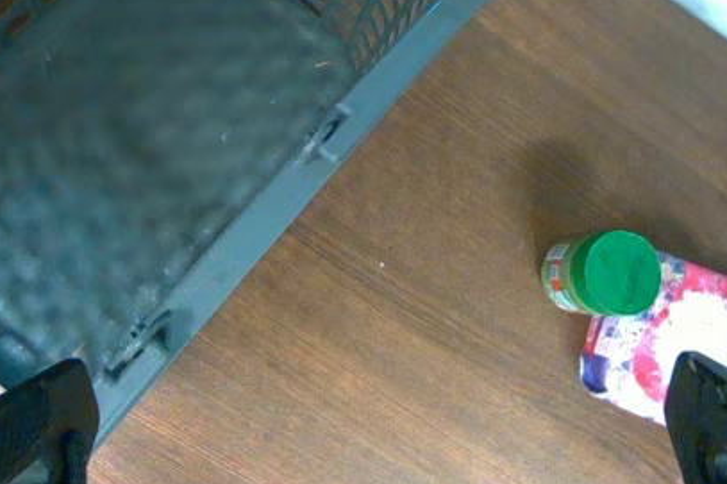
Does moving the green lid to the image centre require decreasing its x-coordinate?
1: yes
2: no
1
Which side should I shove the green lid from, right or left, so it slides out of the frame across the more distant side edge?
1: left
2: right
2
